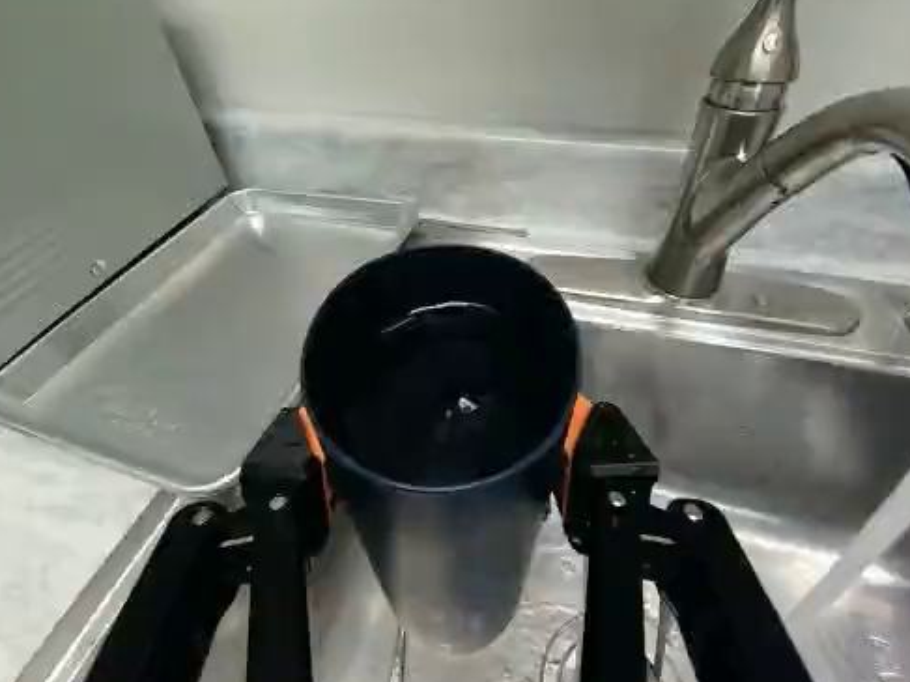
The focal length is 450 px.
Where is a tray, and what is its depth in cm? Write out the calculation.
Location: (167, 372)
Edge pixels: (84, 453), (395, 202)
Apparent size = √((395 - 84)² + (453 - 202)²) = 400 px
Real size ≈ 32.8 cm
Distance = focal length × real size / apparent size = 450 × 32.8 / 400 = 36.9 cm
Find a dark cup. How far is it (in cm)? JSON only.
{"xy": [440, 357], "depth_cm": 16.2}
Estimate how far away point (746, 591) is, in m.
0.098
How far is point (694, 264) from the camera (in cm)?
33.2
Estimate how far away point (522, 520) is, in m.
0.114
